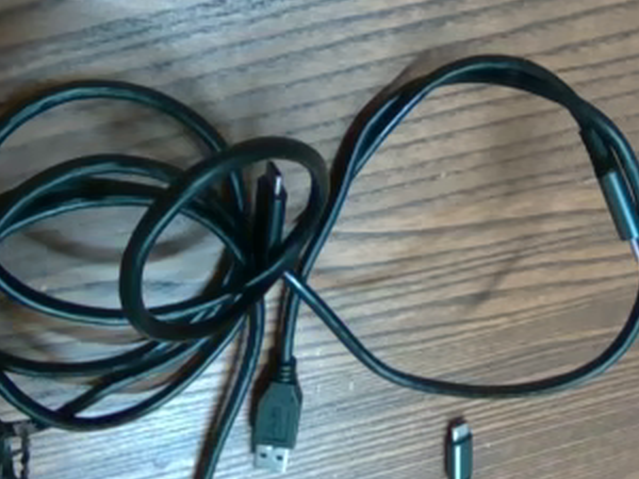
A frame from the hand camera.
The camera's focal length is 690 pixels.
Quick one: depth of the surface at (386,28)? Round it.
In this image, the depth of the surface at (386,28) is roughly 22 cm.
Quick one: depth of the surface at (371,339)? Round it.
In this image, the depth of the surface at (371,339) is roughly 26 cm.
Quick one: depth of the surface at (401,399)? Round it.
In this image, the depth of the surface at (401,399) is roughly 28 cm.
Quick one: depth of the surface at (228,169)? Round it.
In this image, the depth of the surface at (228,169) is roughly 19 cm.
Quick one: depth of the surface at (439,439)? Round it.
In this image, the depth of the surface at (439,439) is roughly 29 cm.
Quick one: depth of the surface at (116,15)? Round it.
In this image, the depth of the surface at (116,15) is roughly 19 cm.
